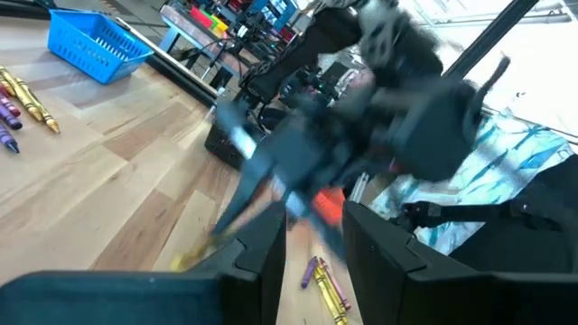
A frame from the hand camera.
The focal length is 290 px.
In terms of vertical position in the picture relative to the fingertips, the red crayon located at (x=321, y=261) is further down.
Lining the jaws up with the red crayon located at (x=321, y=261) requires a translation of 40 millimetres right and 267 millimetres down.
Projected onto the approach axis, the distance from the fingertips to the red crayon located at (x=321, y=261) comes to 312 millimetres.
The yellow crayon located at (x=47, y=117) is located 362 millimetres from the end effector's fingertips.
